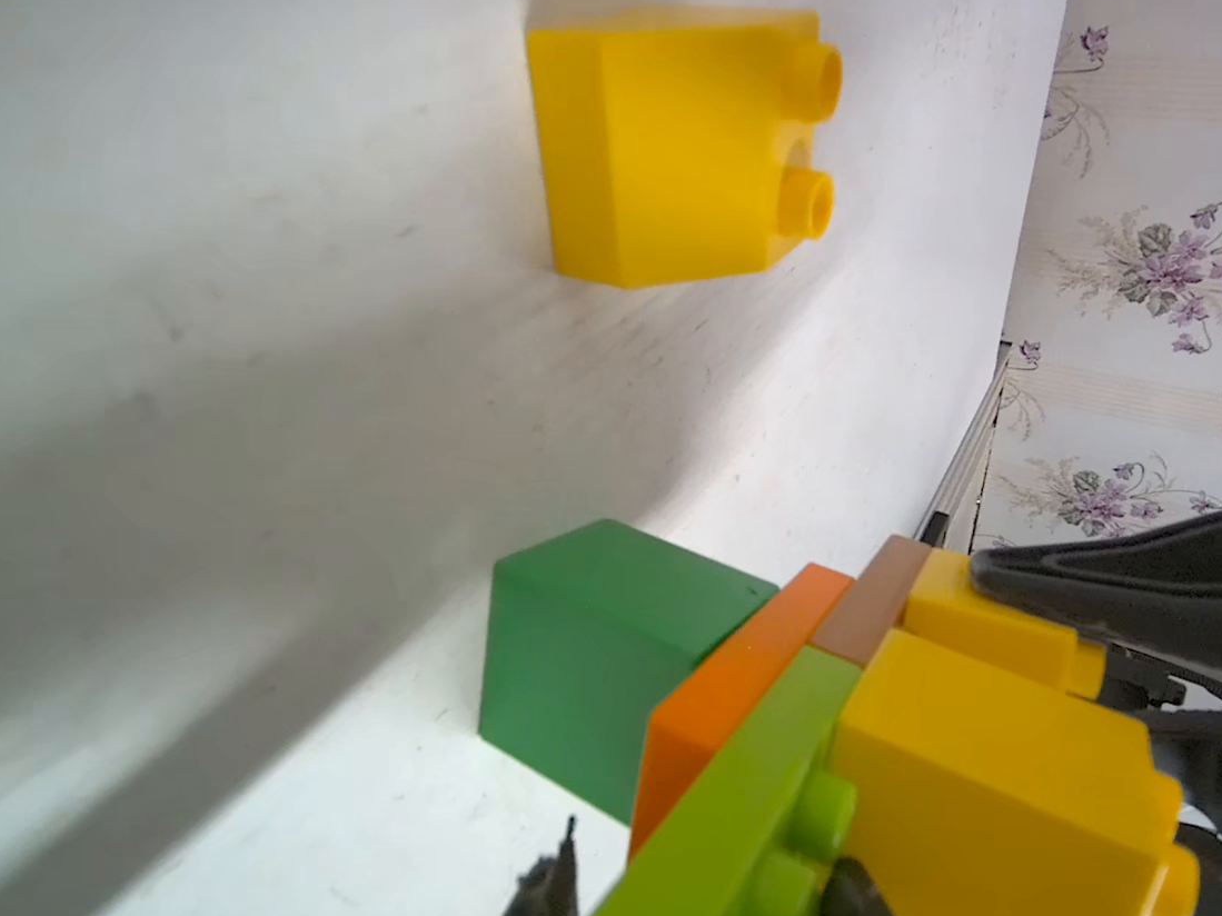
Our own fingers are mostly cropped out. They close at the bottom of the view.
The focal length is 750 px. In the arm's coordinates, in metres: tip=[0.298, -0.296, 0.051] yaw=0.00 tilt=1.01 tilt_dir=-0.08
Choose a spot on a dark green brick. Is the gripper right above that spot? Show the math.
Dark green brick: pixel (588, 661)
Where the gripper would land: (428, 726)
Gap right in the picture ≈ 0.019 m
Gap up in the picture ≈ 0.006 m
Picture right, in the arm's axes = (cos(yaw), sin(yaw)) = (cos(0.00), sin(0.00)) = (1.000, 0.000)
Picture up, in the arm's axes = (-sin(yaw), cos(yaw)) = (0.000, 1.000)
Move = gap right × picture right + gap up × picture up = 0.019 × (1.000, 0.000) + 0.006 × (0.000, 1.000) = (0.019, 0.006) m
Target = tip + move = (0.298, -0.296) + (0.019, 0.006) = (0.317, -0.290) m
Distance to move = √(0.019² + 0.006²) = 0.01992 m
Lined up (within 0.02 m)? 0.01992 < 0.02, so yes
